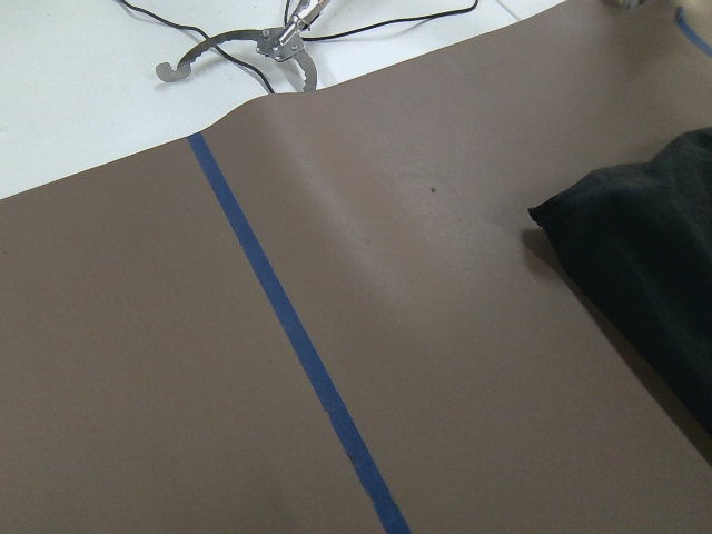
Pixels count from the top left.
**Relative to the camera, is the spot at (x=535, y=514) nearer than the spot at (x=25, y=292)?
A) Yes B) No**
A) Yes

**Determine whether the spot at (x=515, y=308) or the spot at (x=219, y=90) is closer to the camera.
A) the spot at (x=515, y=308) B) the spot at (x=219, y=90)**
A) the spot at (x=515, y=308)

**Straight-line distance, the spot at (x=535, y=514) to the spot at (x=219, y=90)?
A) 27.6 inches B) 62.6 inches C) 18.4 inches D) 41.6 inches**
C) 18.4 inches

**What distance separates the spot at (x=132, y=344) from the camera?
A) 18.6 inches B) 6.4 inches C) 10.9 inches**
C) 10.9 inches

